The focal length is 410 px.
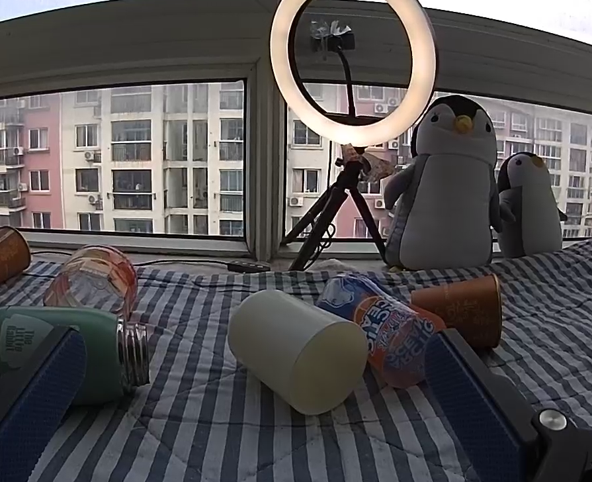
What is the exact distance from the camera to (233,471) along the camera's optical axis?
0.213 m

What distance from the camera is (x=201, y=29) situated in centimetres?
58.1

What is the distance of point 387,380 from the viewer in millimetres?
301

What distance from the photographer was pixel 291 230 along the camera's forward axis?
71.0 cm

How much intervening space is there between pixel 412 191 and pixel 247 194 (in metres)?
0.272

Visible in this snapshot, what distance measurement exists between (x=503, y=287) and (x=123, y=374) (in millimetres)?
474

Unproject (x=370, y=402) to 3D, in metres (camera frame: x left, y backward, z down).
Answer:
(-0.058, -0.289, 0.122)

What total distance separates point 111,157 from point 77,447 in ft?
1.937

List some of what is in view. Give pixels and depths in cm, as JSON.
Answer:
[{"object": "blue-orange printed cup", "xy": [383, 328], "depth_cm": 30.2}, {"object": "cream cup", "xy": [297, 351], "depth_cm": 25.6}, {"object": "tripod", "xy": [353, 63], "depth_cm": 57.9}]

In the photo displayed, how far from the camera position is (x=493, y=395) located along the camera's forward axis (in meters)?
0.078

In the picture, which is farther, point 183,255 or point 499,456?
point 183,255

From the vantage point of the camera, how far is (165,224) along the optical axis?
0.723 m

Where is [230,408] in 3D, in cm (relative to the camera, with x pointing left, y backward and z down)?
(4.5, -27.7, 12.2)

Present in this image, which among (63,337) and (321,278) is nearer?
(63,337)

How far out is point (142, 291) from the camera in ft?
1.565

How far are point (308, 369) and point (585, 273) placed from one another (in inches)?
19.22

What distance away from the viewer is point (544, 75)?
62.2cm
